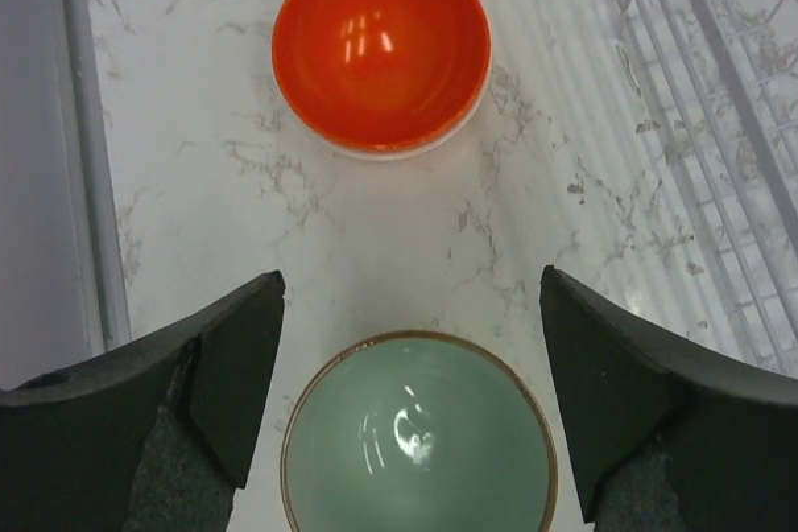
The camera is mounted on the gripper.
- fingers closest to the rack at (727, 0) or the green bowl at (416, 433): green bowl
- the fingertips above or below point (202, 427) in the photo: above
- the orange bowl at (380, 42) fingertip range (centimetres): 18.8
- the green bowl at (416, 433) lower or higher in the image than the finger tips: lower
